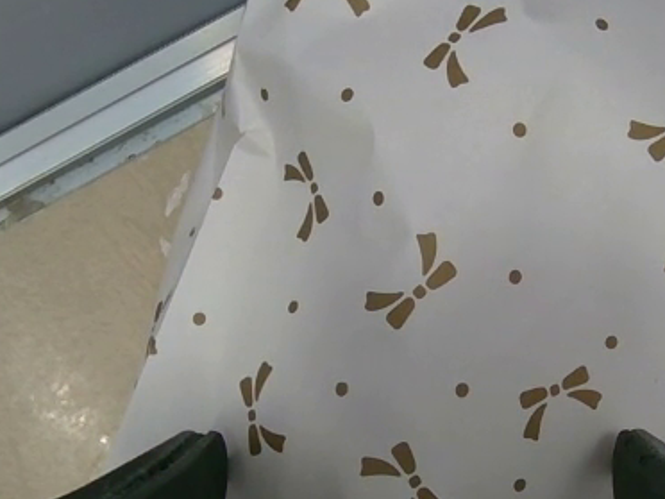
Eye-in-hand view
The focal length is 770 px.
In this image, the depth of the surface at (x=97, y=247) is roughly 25.4 cm.
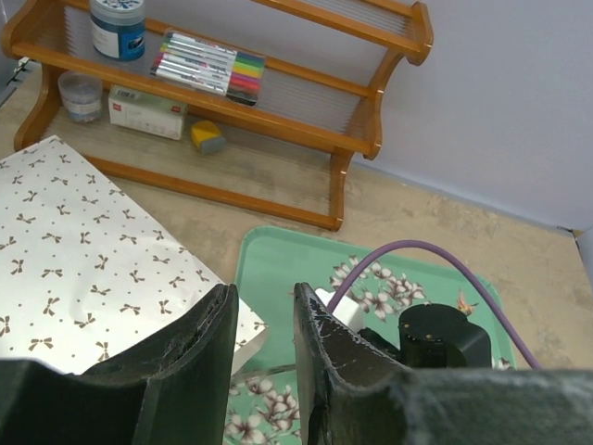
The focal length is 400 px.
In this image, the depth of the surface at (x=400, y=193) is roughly 77.0 cm.
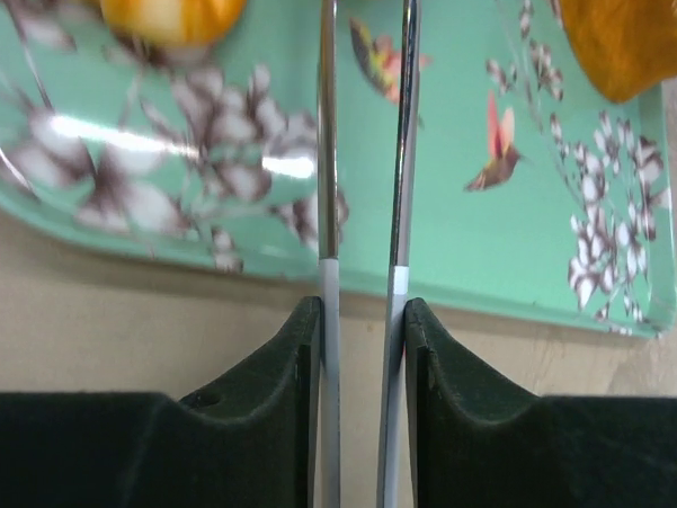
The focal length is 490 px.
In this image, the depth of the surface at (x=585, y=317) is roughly 30.4 cm.
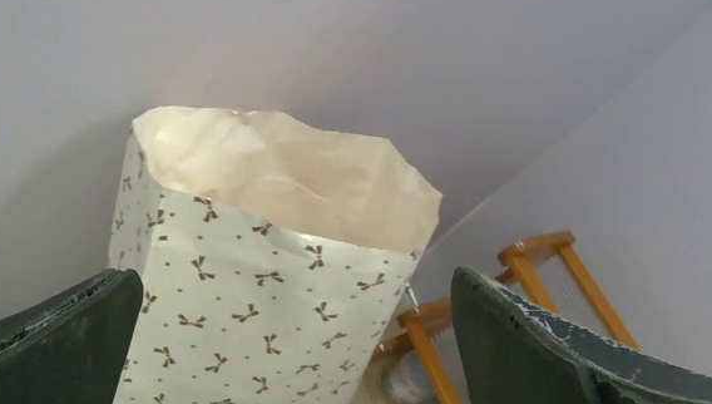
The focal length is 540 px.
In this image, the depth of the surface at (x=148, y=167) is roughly 31.9 cm.
